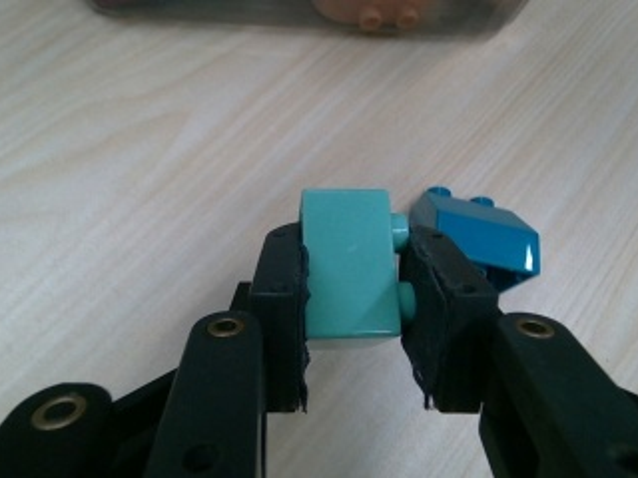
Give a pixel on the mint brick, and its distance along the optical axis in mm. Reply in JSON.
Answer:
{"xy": [347, 267], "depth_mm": 95}

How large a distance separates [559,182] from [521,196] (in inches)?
0.77

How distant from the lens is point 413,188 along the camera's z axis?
0.167 m

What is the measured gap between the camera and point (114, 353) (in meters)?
0.131

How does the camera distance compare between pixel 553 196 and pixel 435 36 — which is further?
pixel 435 36

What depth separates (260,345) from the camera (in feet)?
0.224

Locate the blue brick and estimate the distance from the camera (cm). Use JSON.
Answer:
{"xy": [481, 238], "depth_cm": 12.6}

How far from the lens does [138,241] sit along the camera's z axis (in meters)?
0.145

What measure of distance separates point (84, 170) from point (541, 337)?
15.1 cm

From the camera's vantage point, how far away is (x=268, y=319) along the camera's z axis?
0.076 meters

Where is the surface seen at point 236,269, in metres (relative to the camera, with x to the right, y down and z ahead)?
(-0.028, 0.010, 0.146)

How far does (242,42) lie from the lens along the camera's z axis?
0.184m

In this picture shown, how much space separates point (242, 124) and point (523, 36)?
0.471ft

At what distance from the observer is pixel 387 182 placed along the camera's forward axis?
166 mm

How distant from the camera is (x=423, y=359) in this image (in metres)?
0.086

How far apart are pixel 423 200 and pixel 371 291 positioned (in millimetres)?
64

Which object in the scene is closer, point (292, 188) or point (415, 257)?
point (415, 257)

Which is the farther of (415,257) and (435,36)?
(435,36)

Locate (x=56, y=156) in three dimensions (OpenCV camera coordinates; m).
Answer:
(-0.094, -0.030, 0.154)
